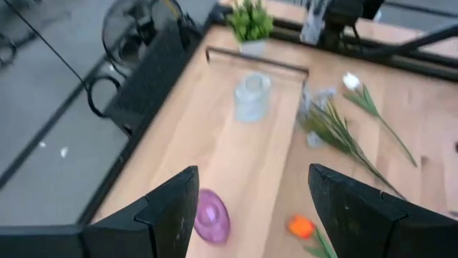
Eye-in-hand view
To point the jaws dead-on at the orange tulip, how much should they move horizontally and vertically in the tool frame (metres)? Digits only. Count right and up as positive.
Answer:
0.124, -0.267
